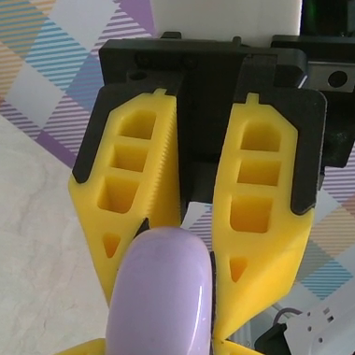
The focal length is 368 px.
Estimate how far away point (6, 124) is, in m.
0.625
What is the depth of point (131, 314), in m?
0.065
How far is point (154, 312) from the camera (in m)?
0.064
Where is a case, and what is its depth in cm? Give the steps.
Position in the image: (160, 333)
Opposite edges: (106, 333), (210, 337)
Apparent span = √((210 - 106)² + (337 - 333)²) = 104 px
Actual span ≈ 1.9 cm
Depth = focal length × actual span / apparent span = 368 × 1.9 / 104 = 6.7 cm
